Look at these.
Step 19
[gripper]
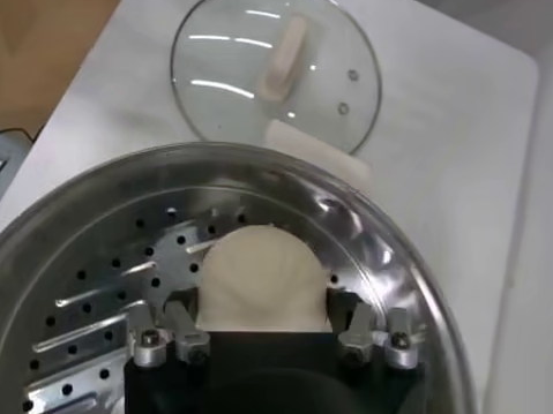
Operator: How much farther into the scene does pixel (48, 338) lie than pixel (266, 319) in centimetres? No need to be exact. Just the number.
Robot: 4
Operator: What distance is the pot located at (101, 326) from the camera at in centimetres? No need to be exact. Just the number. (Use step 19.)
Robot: 25
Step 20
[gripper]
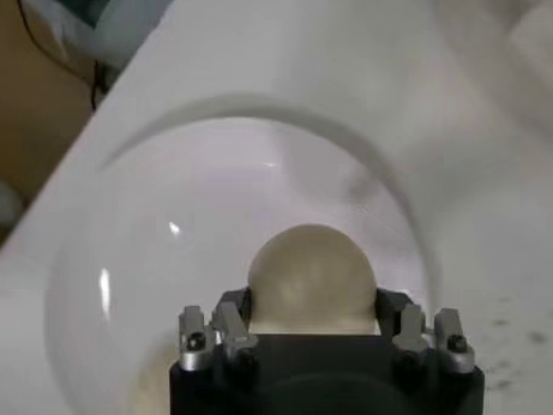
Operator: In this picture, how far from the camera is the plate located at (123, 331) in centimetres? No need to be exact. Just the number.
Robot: 35
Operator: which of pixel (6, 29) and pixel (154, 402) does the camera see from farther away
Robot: pixel (6, 29)
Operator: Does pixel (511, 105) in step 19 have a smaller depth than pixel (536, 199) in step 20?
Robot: No
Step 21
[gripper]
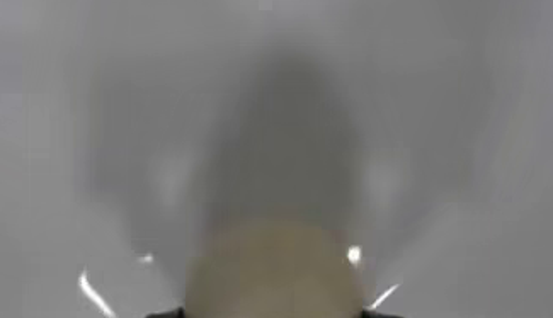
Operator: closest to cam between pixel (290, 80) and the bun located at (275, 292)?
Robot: bun located at (275, 292)
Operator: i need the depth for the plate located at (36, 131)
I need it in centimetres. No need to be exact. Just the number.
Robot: 24
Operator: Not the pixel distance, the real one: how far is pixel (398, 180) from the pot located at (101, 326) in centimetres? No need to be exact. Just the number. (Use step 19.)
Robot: 39
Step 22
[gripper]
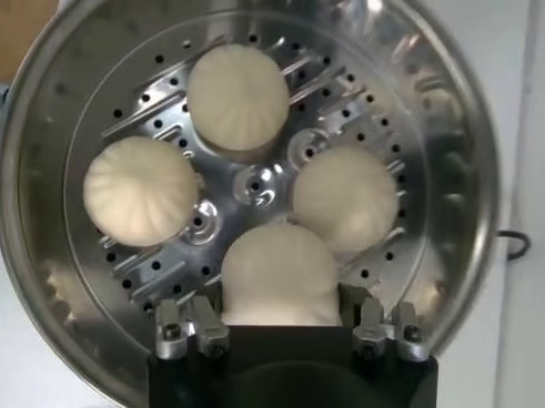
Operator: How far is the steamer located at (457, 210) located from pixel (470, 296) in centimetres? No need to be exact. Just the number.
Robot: 6
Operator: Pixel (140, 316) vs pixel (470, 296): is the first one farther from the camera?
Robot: Yes
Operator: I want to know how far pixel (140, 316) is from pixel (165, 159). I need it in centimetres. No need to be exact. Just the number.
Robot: 12
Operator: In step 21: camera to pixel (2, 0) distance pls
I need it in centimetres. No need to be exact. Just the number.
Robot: 23
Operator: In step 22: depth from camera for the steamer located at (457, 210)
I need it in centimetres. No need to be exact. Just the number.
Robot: 24
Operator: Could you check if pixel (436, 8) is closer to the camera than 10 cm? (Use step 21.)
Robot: No
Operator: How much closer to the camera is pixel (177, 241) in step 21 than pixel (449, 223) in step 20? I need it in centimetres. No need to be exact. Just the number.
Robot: 11
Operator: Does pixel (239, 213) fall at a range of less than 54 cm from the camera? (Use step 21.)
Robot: Yes
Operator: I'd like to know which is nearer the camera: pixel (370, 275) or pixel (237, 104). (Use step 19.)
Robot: pixel (370, 275)
